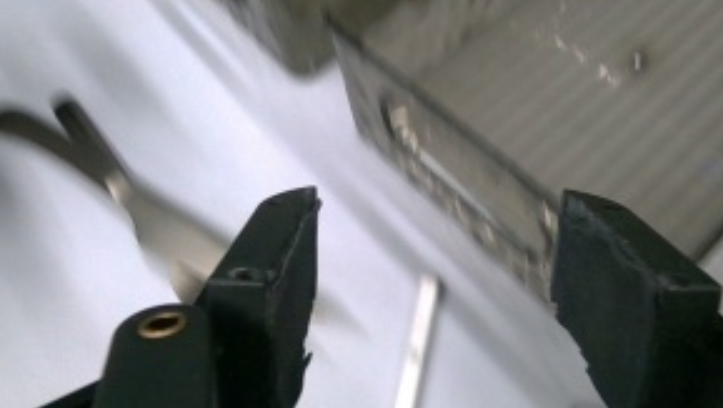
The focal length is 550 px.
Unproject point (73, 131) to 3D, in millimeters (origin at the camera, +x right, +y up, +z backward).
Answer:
(-153, 39, -292)

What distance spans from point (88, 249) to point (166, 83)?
0.326ft

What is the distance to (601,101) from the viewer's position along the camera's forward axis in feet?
0.844

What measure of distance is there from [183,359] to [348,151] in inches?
8.25

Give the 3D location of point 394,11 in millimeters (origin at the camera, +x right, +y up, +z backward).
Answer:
(14, 84, -233)

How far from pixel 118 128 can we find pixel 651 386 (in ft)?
0.943

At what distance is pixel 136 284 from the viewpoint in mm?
252

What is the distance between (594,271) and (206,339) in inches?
2.34

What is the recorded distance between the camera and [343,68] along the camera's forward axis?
220mm

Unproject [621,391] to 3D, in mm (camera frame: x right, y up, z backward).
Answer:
(38, -27, -78)

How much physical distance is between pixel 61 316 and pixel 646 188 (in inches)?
10.50

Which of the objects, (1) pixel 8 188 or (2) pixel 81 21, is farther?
(2) pixel 81 21

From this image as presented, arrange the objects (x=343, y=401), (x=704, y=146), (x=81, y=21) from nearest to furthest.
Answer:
1. (x=343, y=401)
2. (x=704, y=146)
3. (x=81, y=21)

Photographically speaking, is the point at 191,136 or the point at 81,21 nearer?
the point at 191,136

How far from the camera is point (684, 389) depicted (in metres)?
0.072

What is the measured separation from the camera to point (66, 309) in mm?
251

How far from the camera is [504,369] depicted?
0.210m

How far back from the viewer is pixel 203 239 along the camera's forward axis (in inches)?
9.43

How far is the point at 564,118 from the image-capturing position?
25.6 centimetres

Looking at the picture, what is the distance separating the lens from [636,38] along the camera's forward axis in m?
0.271

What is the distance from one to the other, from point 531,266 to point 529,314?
0.088ft

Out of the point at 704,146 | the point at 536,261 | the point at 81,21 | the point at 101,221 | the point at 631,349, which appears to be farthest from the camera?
the point at 81,21

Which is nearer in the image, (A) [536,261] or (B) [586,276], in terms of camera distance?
(B) [586,276]
